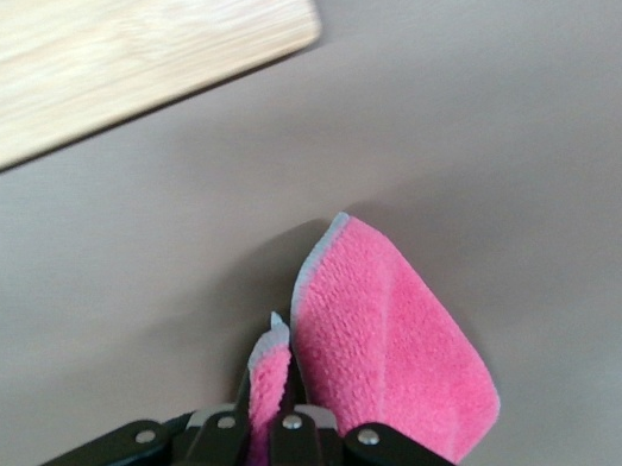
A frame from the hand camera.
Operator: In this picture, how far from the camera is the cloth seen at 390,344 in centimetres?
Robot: about 18.5 centimeters
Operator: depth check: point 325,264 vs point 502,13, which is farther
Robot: point 502,13
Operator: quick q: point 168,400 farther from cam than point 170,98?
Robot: yes
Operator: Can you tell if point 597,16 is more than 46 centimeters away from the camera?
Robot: no
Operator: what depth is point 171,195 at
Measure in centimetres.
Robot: about 20.9 centimeters
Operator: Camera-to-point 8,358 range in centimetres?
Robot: about 21.4 centimeters
